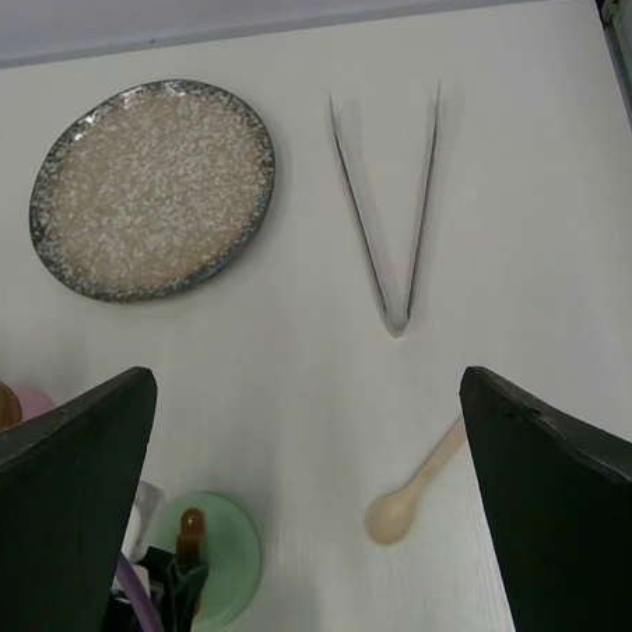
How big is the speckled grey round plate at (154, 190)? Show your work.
Physical size ≈ 27.5 cm
Opposite edges: (42, 261), (262, 123)
Size in the image = √((262 - 42)² + (261 - 123)²) = 260 px
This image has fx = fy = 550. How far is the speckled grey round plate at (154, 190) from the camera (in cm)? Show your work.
Depth = focal length × physical size / size in the image = 550 × 27.5 / 260 = 58.2 cm
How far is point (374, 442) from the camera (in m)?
0.477
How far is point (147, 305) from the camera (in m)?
0.554
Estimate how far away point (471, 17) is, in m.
0.633
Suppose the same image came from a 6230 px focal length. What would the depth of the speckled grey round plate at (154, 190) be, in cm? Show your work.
Depth = focal length × physical size / size in the image = 6230 × 27.5 / 260 = 658.9 cm
